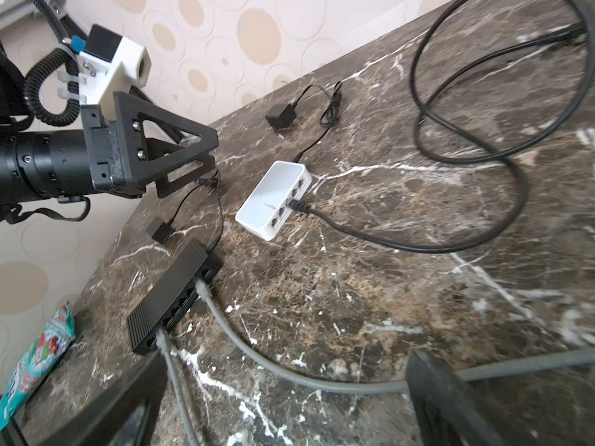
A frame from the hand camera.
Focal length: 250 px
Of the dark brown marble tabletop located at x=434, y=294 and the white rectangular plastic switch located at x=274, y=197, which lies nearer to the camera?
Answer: dark brown marble tabletop
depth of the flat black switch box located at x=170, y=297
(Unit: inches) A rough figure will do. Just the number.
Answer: 13
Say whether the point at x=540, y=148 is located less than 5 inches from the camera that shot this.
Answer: No.
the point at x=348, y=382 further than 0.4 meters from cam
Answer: No.
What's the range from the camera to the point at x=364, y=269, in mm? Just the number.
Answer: 229
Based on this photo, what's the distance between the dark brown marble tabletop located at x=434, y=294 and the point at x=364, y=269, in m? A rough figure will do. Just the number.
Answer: 0.06
